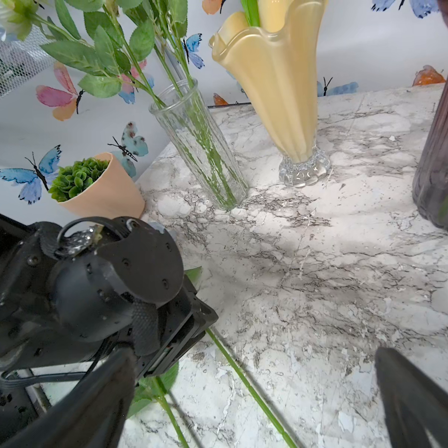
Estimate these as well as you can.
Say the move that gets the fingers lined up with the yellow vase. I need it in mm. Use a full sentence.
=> To line the gripper up with the yellow vase, it should move 18 mm right and 118 mm up.
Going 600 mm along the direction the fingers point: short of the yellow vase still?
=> nope
